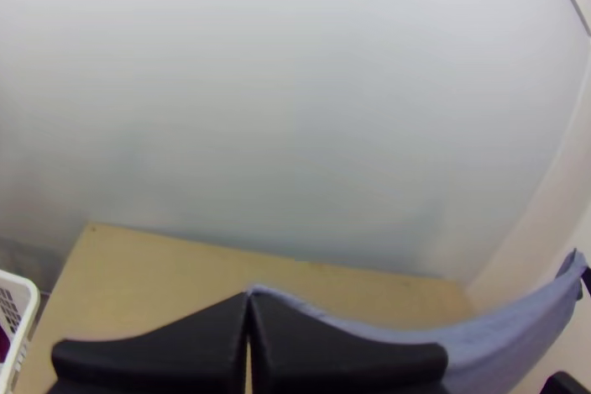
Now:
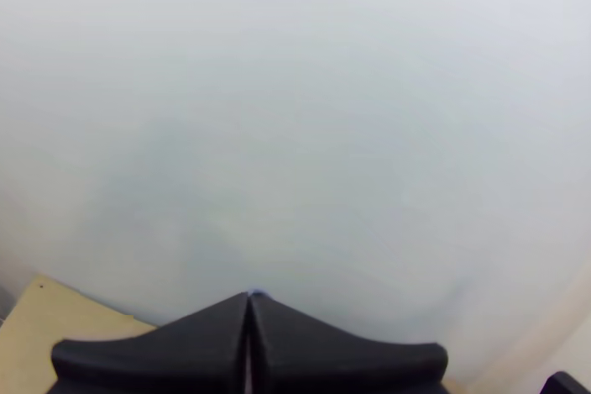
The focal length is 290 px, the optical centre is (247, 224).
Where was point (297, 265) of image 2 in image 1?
[295, 169]
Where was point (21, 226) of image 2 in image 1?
[73, 182]
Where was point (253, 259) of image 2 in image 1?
[264, 168]
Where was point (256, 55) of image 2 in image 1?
[248, 30]
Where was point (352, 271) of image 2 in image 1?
[336, 169]
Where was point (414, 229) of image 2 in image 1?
[374, 132]
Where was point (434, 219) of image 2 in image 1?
[388, 124]
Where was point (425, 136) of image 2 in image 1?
[367, 66]
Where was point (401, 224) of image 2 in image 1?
[364, 129]
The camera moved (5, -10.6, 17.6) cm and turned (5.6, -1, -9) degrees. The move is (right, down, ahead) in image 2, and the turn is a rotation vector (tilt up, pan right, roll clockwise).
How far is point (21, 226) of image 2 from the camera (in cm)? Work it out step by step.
Same point in image 1: (73, 182)
Lens distortion: too large to triangulate
Estimated depth ≈ 43.1 cm
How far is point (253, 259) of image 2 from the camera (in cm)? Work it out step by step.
Same point in image 1: (264, 168)
Lens distortion: small
With the camera's turn undone = (264, 168) rotated by (-5.6, 1, 9) degrees = (275, 200)
Disparity in y = 200 - 259 = -59 px
Pixels from centre = 200 - 224 = -24 px
Depth = (focal length × move down - pixels from centre × move ahead) / disparity = (290 × (-10.6) - (-24) × 17.6) / (-59) = (-3074 - (-422.4)) / (-59) = -2651.6 / (-59) = 44.9 cm
